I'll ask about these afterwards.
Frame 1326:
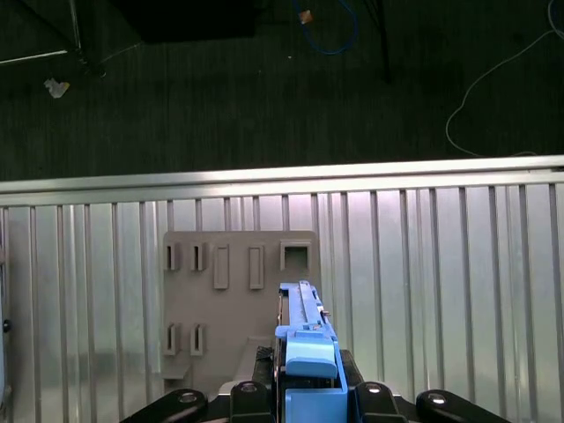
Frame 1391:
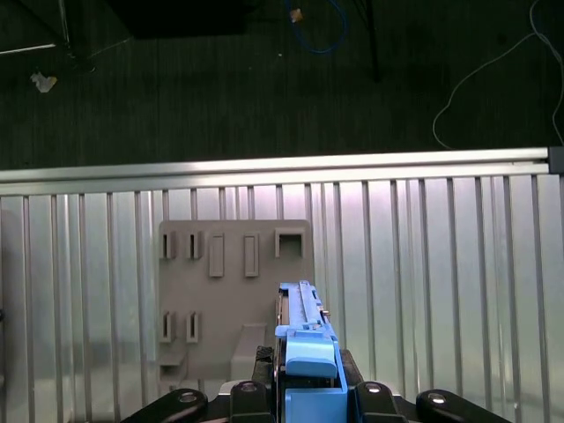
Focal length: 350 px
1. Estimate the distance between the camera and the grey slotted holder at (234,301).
About 470 mm
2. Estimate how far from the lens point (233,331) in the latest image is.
About 471 mm
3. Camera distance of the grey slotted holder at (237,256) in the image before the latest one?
About 463 mm
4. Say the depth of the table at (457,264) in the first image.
About 468 mm
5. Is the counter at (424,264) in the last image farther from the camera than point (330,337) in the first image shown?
Yep
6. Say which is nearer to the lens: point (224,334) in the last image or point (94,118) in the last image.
Point (224,334) in the last image
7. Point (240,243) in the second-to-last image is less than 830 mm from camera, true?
Yep
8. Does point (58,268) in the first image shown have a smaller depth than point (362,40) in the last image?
Yep
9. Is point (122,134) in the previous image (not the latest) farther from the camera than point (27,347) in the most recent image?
Yep
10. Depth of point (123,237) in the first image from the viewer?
About 482 mm
